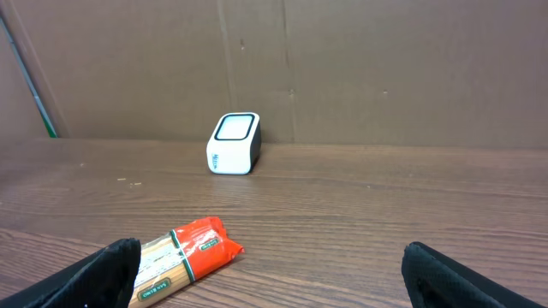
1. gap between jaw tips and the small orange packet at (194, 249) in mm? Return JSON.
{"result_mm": 254}
